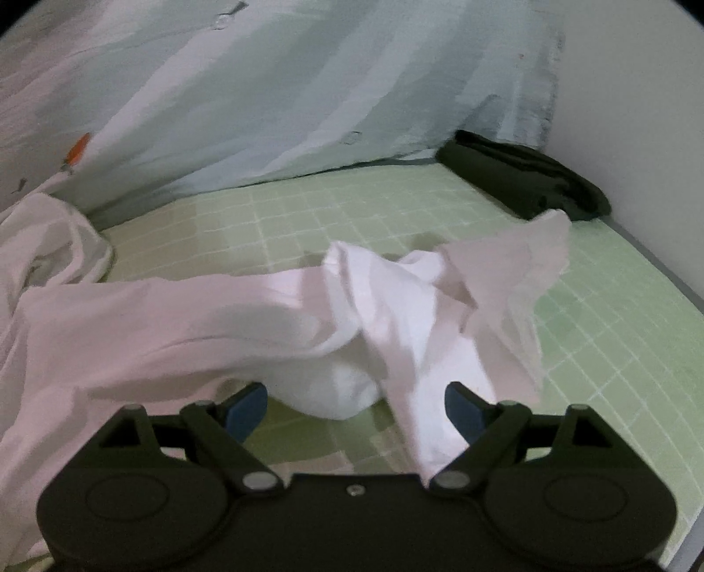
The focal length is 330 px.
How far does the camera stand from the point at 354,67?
39.3 centimetres

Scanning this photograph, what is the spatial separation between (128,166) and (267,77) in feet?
0.783

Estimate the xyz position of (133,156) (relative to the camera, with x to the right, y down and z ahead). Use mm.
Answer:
(-323, -221, 352)

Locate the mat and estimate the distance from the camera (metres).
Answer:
[616, 317], 0.302 metres

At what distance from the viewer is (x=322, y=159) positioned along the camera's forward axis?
1.616ft

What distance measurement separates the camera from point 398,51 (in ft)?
1.288

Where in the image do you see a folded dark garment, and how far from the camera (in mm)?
(523,181), 422 mm

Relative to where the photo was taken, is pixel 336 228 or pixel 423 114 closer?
pixel 336 228

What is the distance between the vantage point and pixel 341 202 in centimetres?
44.0

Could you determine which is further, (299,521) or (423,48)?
(423,48)

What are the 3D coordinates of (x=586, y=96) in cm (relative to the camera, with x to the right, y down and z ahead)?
(46.7, -43.5, 43.3)

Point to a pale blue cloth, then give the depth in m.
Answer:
(308,88), 0.395 m

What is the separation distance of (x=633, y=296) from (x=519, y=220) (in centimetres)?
21.1

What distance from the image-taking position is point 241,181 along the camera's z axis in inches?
18.25

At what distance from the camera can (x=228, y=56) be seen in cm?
31.2

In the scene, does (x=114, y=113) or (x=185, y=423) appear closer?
(x=185, y=423)

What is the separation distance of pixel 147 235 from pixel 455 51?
580 mm

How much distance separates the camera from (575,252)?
0.392 metres

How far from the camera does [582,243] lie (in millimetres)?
411

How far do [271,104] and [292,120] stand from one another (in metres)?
0.043
